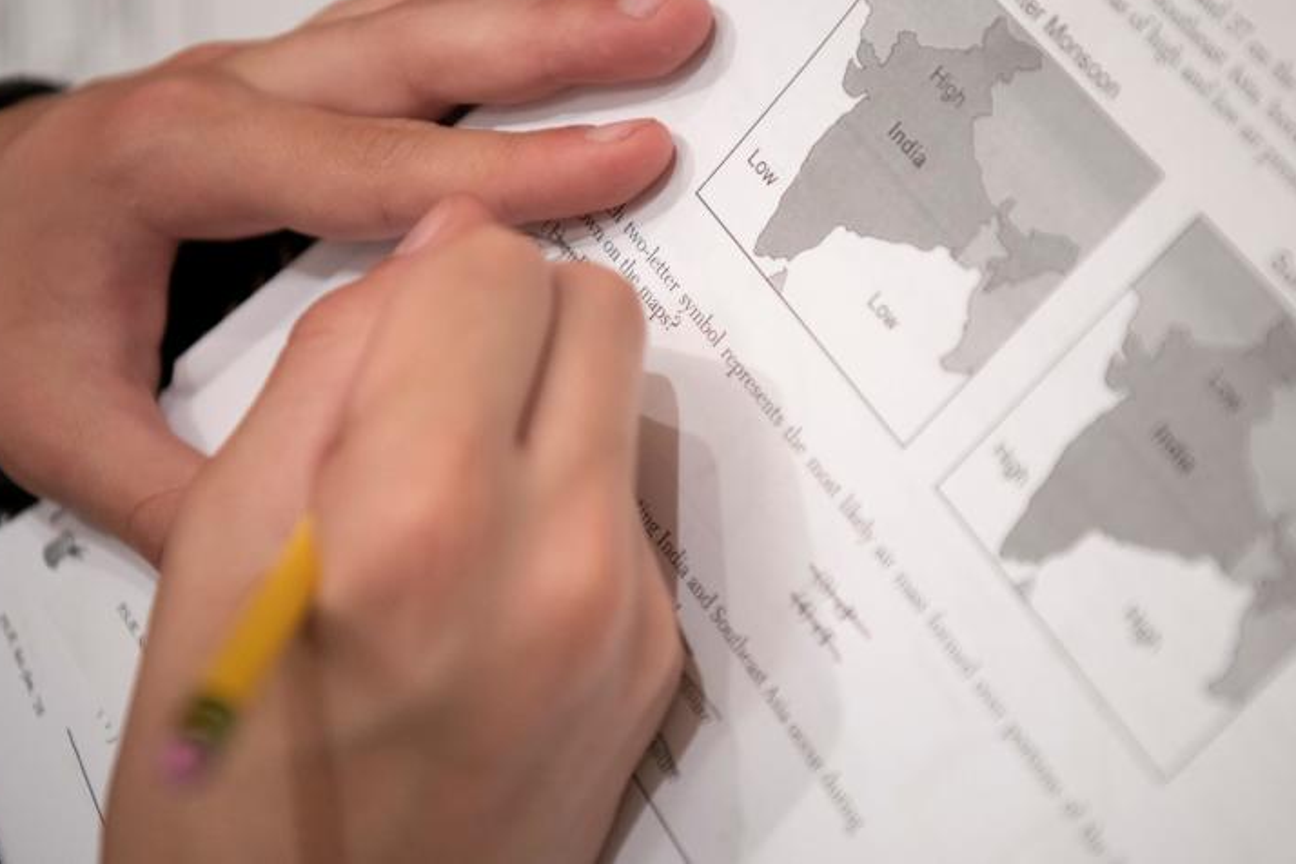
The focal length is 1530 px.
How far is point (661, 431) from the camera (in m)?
0.345
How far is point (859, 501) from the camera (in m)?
0.322
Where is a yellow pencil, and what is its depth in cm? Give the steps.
Location: (247, 656)
Edges: (175, 779), (313, 521)
Apparent size = sqrt((313 - 175)**2 + (779 - 521)**2) = 293 px
True size ~ 4.5 cm
Depth = focal length * true size / apparent size = 1530 * 4.5 / 293 = 23.5 cm
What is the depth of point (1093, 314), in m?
0.311
